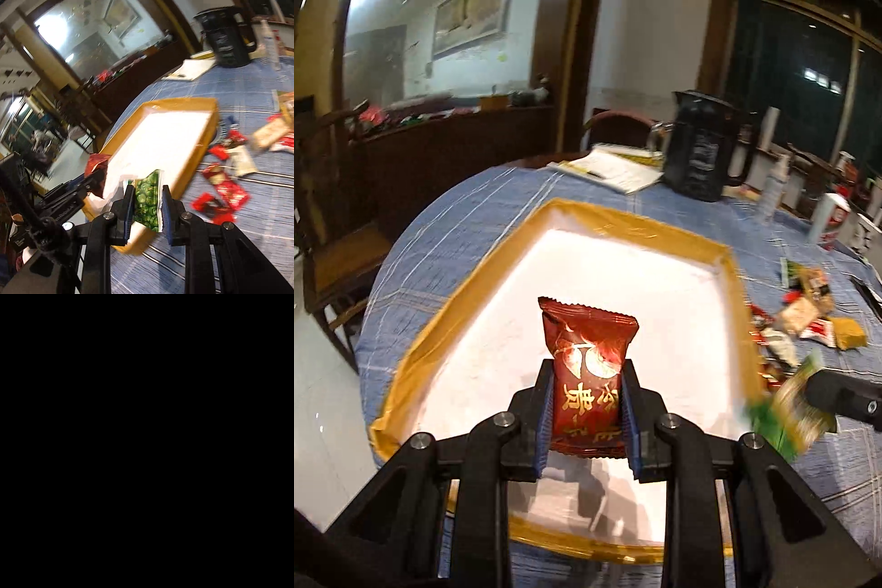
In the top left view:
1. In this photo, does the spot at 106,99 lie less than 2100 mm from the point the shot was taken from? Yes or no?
Yes.
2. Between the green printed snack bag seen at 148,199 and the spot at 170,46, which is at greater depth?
The spot at 170,46.
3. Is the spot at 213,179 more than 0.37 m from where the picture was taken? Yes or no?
No.
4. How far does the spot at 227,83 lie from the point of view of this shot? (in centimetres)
Roughly 30.0 cm.
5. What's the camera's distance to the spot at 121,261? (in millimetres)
Roughly 152 mm.
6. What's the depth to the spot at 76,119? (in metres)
Roughly 1.235 m.
